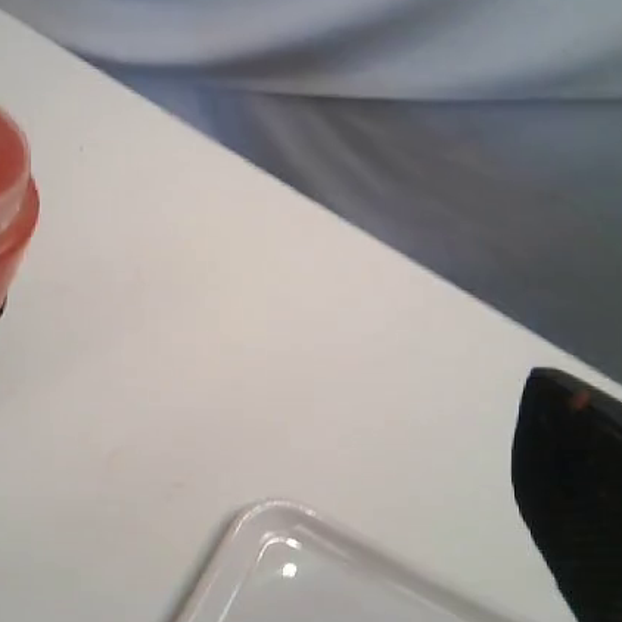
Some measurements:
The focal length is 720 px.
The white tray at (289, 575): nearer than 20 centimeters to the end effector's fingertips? No.
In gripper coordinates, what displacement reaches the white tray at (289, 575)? 3.8 centimeters right / 22.0 centimeters down / 20.2 centimeters forward.
